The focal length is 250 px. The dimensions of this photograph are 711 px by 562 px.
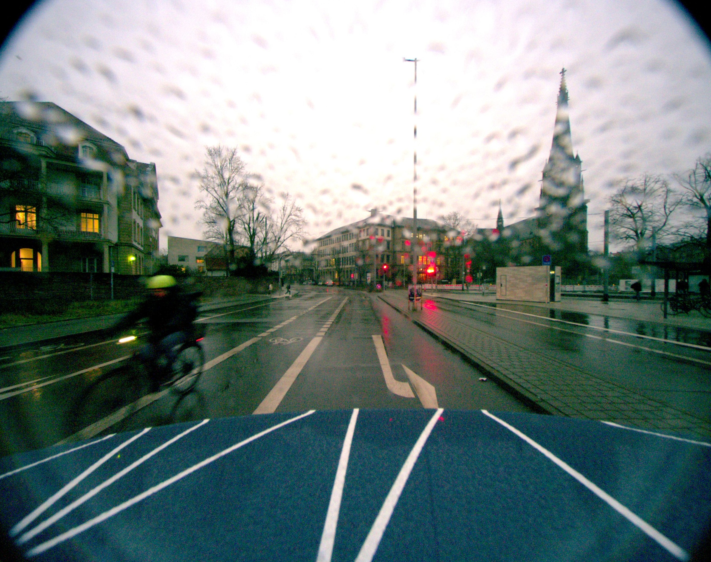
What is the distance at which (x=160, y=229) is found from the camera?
62.1 m

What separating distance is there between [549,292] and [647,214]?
4200cm

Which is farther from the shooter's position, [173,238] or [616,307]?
[173,238]

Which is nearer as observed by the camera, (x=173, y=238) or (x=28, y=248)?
(x=28, y=248)

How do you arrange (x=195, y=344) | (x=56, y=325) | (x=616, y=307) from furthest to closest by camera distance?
(x=616, y=307)
(x=56, y=325)
(x=195, y=344)

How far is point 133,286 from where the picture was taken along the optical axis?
22.5 metres

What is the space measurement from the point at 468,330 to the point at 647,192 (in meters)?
58.6

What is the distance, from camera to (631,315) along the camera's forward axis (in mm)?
12404

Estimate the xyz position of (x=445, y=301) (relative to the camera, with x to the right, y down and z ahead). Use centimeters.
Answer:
(725, 149, 2053)

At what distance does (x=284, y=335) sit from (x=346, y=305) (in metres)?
10.7

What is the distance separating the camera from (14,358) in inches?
245

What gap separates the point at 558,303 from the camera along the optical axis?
18.8 m

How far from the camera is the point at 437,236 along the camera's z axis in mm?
74223

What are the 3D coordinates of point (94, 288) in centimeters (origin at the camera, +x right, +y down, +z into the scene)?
(-2179, 41, 2072)

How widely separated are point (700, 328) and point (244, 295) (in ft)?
108

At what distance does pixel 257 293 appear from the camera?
113 feet

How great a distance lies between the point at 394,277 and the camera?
73461mm

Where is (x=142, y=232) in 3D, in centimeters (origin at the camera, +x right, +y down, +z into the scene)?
(-3408, -822, 3965)

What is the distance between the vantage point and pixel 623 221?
4090cm

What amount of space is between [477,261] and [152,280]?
66.8m

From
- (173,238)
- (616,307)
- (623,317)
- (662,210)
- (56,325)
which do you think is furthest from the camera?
(173,238)

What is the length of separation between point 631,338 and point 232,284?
32.7 meters
